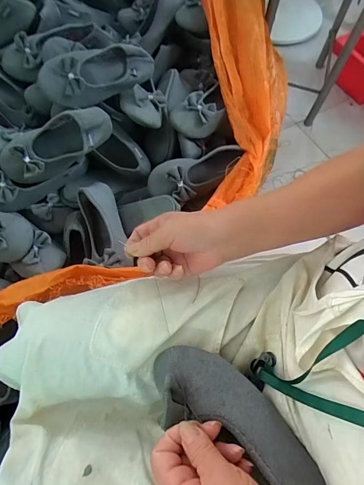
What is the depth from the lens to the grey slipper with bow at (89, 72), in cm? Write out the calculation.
Opposite edges: (41, 89), (153, 59)
True size across the line of sight ≈ 24.5 cm
Size in the image = sqrt((153 - 41)^2 + (89 - 59)^2) = 116 px
Focal length ≈ 330 px
Distance = focal length * true size / size in the image = 330 * 24.5 / 116 = 69.7 cm
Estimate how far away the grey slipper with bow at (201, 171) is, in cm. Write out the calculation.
Opposite edges: (147, 180), (242, 154)
True size across the line of sight ≈ 21.1 cm
Size in the image = sqrt((242 - 147)^2 + (180 - 154)^2) = 98 px
Distance = focal length * true size / size in the image = 330 * 21.1 / 98 = 71.1 cm
